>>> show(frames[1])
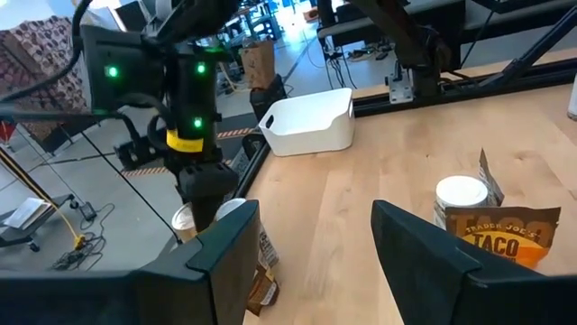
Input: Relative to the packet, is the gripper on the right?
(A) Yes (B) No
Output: (B)
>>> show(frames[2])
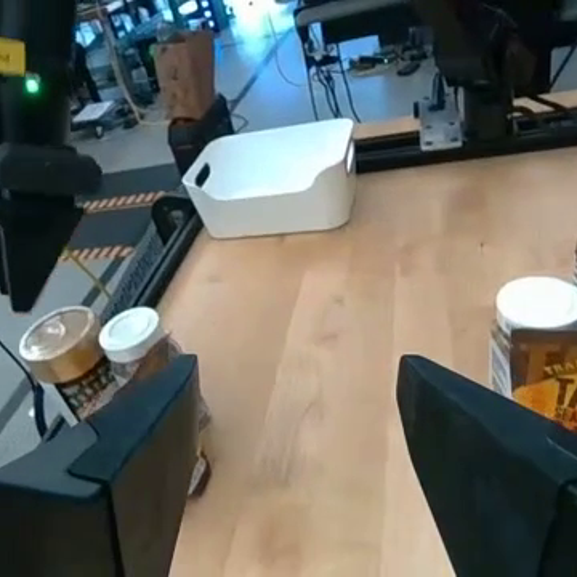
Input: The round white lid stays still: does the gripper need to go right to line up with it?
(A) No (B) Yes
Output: (A)
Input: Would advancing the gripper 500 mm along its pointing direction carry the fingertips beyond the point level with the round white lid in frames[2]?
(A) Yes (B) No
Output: (A)
